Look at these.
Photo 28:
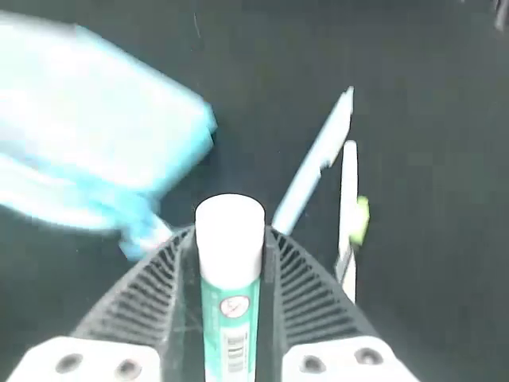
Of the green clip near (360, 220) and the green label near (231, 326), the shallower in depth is the green label.
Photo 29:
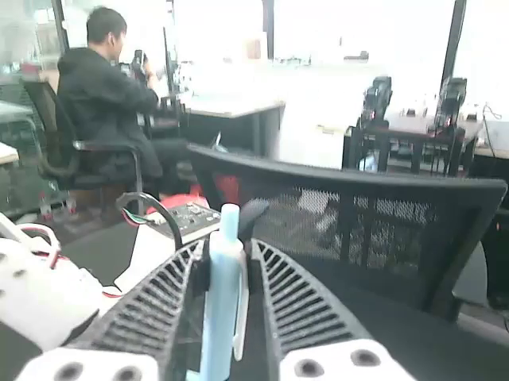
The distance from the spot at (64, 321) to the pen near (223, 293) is 68 mm.
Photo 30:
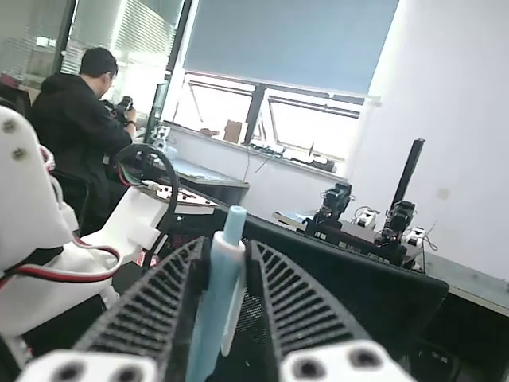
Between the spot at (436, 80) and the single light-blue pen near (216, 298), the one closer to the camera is the single light-blue pen near (216, 298).
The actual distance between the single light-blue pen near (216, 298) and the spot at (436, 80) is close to 2331 mm.
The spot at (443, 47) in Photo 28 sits 363 mm from the camera.
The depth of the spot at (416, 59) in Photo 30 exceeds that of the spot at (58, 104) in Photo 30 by 503 mm.
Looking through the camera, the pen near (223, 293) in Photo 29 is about 126 mm away.
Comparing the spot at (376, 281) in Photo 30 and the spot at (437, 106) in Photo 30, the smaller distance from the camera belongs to the spot at (376, 281) in Photo 30.
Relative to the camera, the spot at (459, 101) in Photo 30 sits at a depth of 2022 mm.
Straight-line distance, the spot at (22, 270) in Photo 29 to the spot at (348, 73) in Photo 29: 2398 mm.
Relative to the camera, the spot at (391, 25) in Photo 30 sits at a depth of 2225 mm.
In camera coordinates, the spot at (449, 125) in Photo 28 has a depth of 342 mm.
